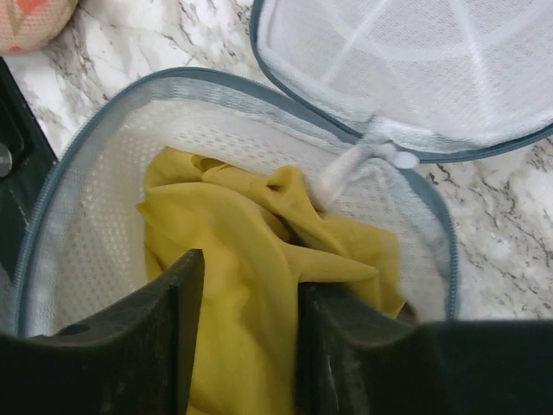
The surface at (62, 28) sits 27.1 centimetres from the camera.
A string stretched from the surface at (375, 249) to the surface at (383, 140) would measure 4.1 centimetres.
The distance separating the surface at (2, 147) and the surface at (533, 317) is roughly 40.7 centimetres.
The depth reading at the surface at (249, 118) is 13.2 centimetres.
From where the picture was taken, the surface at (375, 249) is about 11.4 centimetres away.
